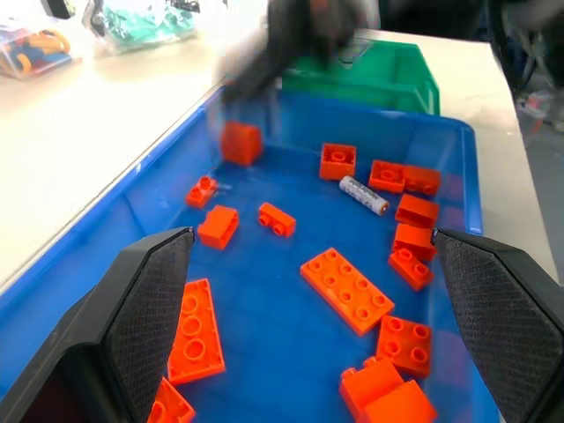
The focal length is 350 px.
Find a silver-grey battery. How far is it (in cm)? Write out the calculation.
Location: (361, 193)
Opposite edges: (342, 180), (385, 210)
Size in pixels = sqrt((385 - 342)^2 + (210 - 180)^2) = 52 px
Real size ≈ 4.6 cm
Depth = focal length * real size / size in pixels = 350 * 4.6 / 52 = 31.0 cm
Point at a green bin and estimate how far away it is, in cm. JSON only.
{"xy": [382, 74], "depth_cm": 40.8}
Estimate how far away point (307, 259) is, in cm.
25.7
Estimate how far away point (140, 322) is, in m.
0.066
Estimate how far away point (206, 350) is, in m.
0.197
